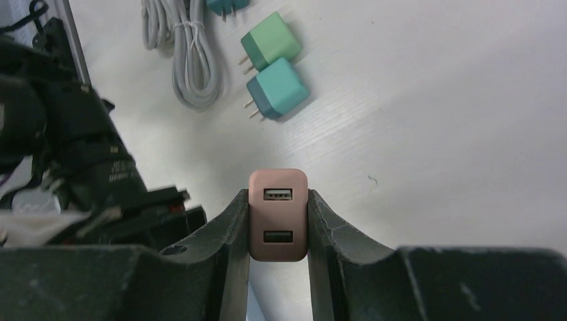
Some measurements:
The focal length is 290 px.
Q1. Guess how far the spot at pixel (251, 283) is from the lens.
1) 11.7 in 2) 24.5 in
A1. 1)

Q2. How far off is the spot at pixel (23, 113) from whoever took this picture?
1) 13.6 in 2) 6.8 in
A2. 2)

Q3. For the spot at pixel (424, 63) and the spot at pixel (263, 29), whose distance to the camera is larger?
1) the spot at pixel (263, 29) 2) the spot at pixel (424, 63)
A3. 1)

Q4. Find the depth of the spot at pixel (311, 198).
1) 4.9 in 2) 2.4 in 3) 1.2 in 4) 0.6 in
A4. 1)

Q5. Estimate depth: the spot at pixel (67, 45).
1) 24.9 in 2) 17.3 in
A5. 2)

